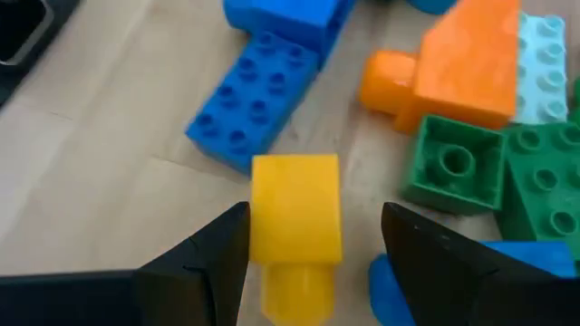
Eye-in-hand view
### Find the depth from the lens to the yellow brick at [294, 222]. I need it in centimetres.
10.0 cm.

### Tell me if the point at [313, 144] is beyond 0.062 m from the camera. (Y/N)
Y.

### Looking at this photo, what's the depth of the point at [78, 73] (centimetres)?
16.0 cm.

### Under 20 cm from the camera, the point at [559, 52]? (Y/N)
Y.

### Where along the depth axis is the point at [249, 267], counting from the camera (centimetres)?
12.4 cm.

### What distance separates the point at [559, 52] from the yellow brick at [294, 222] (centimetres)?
14.6 cm.

